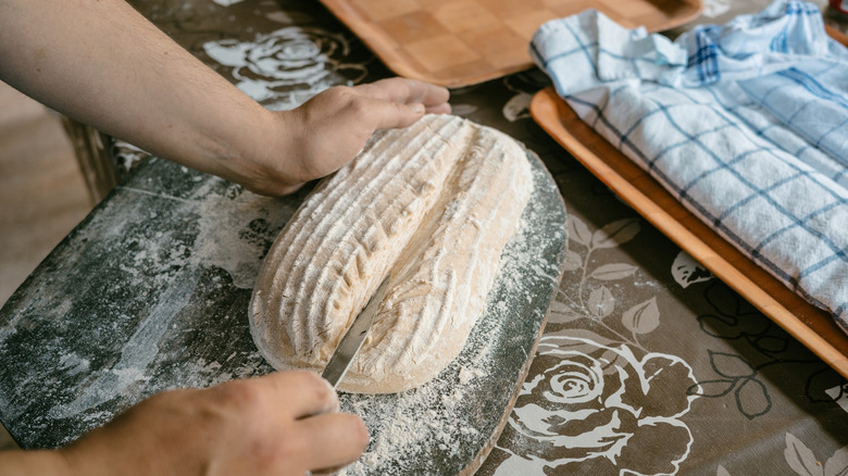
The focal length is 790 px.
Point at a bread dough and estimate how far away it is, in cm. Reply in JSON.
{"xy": [402, 235], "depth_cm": 62.8}
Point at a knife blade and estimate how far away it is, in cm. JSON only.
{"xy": [353, 338], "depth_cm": 54.9}
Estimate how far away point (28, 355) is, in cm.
58.4
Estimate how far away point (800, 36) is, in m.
0.822
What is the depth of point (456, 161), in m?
0.694
